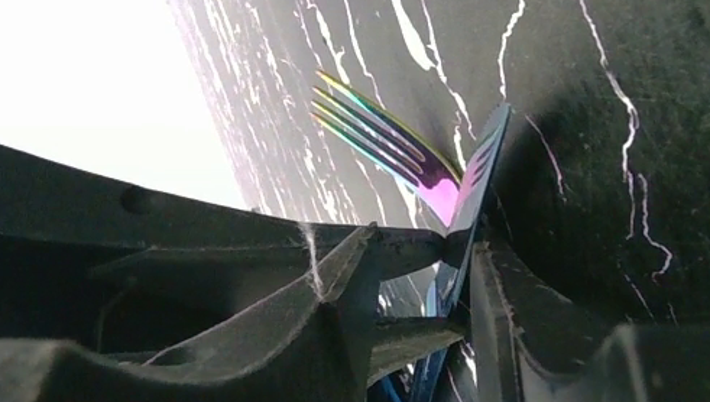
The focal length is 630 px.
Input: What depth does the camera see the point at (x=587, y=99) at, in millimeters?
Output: 93mm
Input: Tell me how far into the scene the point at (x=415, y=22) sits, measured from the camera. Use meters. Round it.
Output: 0.14m
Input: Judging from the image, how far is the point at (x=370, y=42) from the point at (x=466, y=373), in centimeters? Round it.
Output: 11cm
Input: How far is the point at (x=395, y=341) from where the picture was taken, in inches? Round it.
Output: 6in
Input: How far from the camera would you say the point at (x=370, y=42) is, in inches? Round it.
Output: 7in
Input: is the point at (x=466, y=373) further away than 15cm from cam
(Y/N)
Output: Y
